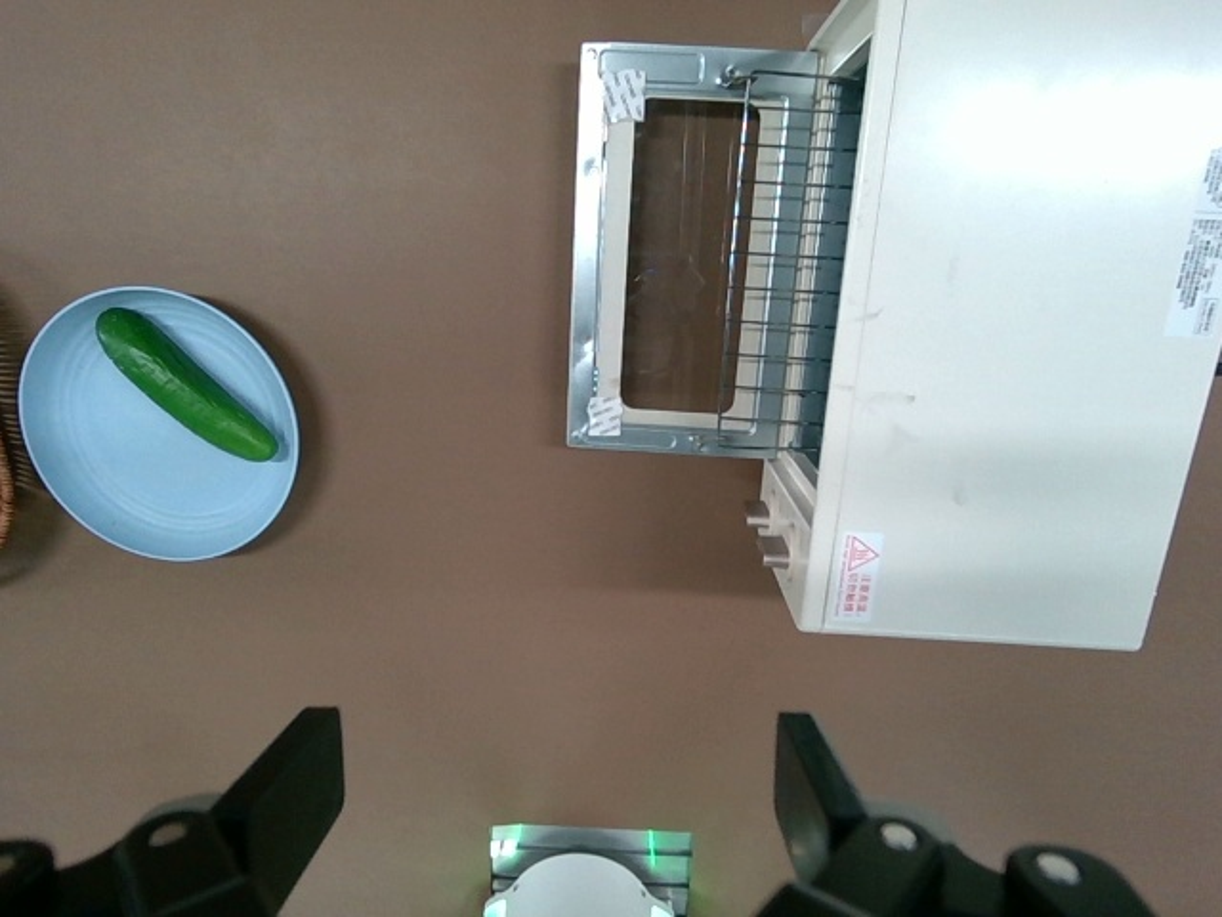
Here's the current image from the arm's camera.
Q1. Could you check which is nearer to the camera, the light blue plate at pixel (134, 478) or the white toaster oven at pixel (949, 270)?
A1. The white toaster oven.

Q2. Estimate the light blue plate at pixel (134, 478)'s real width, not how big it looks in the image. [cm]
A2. Approximately 22.5 centimetres.

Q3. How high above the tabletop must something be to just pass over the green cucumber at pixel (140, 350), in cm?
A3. Approximately 4.5 centimetres.

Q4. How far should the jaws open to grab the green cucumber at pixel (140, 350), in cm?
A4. Approximately 4.2 centimetres.

